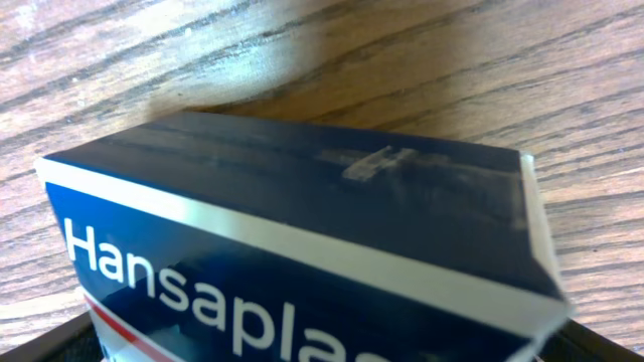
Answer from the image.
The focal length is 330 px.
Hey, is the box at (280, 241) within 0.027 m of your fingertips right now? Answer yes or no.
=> No.
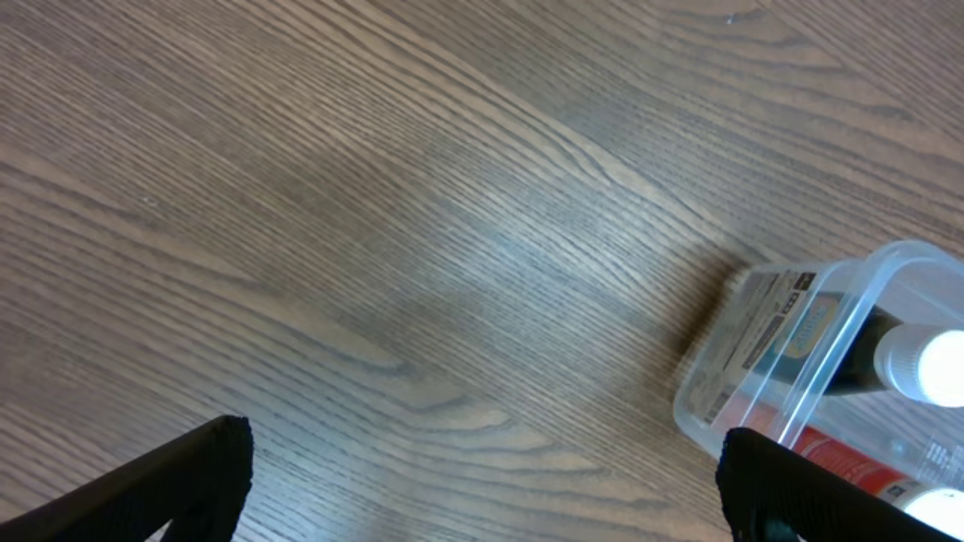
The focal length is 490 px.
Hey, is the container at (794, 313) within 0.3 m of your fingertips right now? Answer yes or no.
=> Yes.
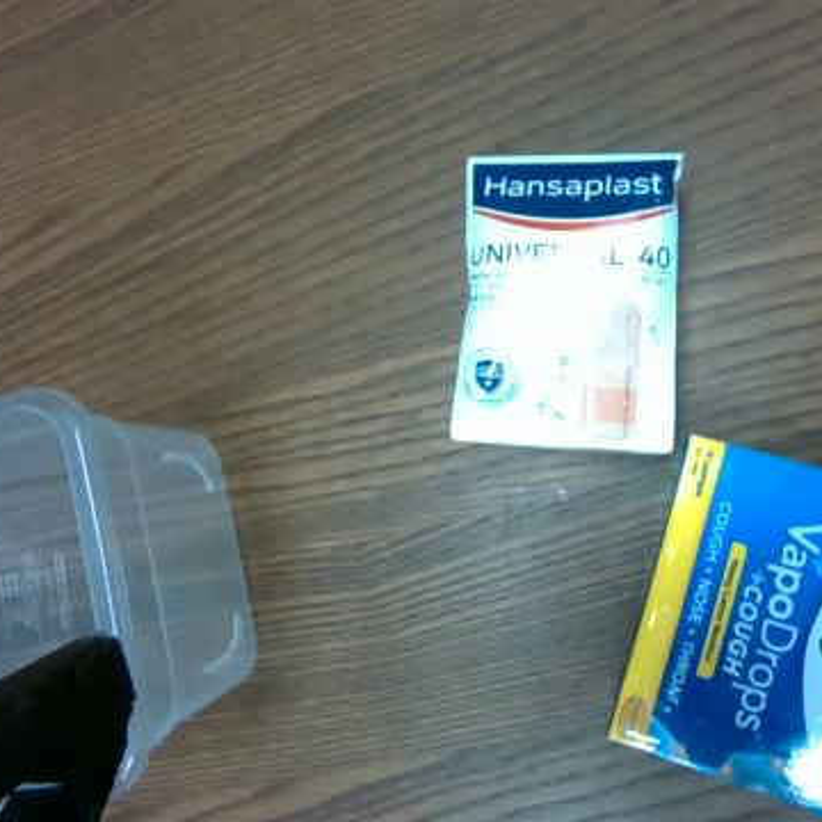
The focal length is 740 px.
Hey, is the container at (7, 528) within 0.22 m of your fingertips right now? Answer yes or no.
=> No.
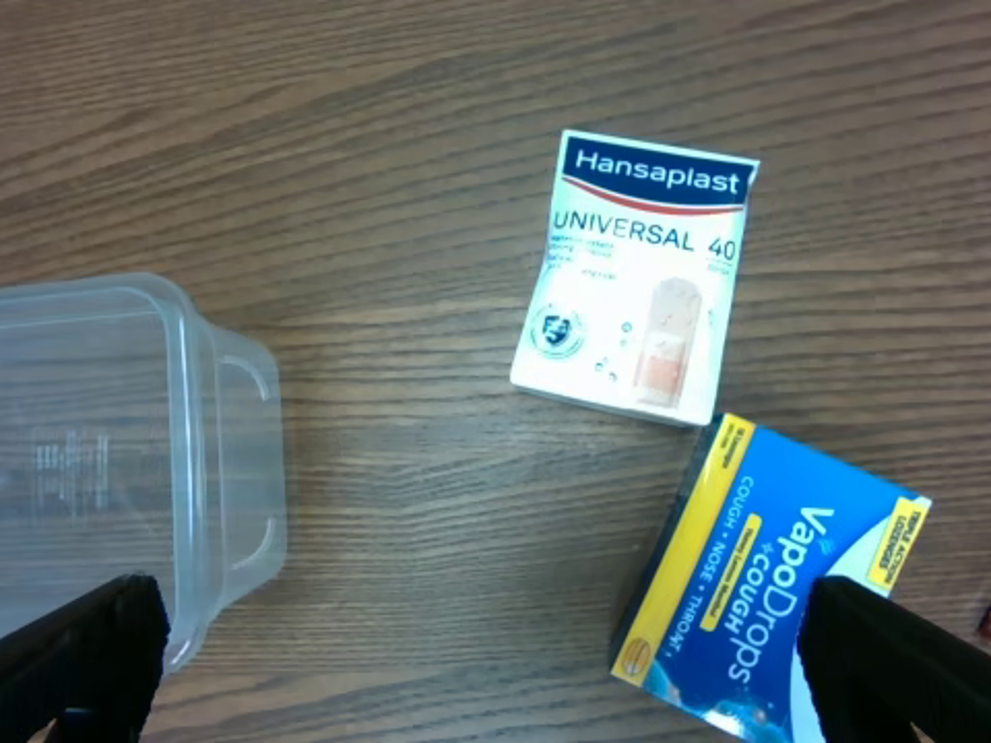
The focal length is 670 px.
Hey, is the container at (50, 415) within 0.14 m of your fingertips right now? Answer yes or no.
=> No.
